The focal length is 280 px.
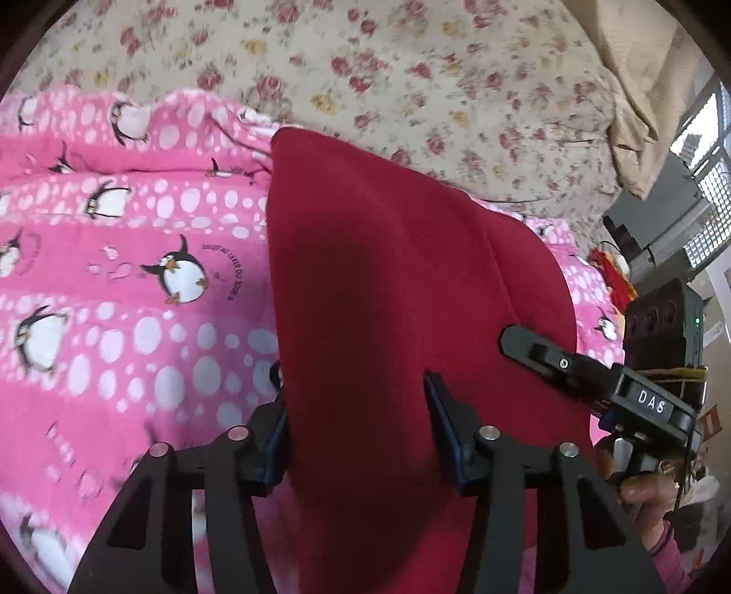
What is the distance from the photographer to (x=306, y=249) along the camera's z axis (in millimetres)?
101

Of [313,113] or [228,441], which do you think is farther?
[313,113]

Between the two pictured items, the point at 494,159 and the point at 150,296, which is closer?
the point at 150,296

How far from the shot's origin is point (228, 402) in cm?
13.0

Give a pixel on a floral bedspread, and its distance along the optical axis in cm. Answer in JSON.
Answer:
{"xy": [411, 69], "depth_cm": 24.6}

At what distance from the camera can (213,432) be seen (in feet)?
0.386

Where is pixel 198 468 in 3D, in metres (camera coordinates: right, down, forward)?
(-0.047, 0.046, 0.059)

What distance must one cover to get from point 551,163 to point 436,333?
46.2cm

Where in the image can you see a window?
(704,137)

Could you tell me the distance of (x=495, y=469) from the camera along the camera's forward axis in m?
0.058

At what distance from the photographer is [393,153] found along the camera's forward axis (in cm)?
26.4

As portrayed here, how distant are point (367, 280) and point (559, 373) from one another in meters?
0.117

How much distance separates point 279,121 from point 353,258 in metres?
0.198

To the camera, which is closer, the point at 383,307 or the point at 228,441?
the point at 228,441

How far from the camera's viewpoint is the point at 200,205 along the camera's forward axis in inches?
7.84

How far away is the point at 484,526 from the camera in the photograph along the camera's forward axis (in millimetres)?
43

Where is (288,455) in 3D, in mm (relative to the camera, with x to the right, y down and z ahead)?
(-24, 47, 78)

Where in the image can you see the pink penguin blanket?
[114,274]

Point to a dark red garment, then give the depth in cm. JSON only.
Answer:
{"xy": [389, 274], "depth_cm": 10.4}

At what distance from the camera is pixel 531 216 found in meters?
0.383

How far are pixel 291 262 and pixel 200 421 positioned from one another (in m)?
0.096
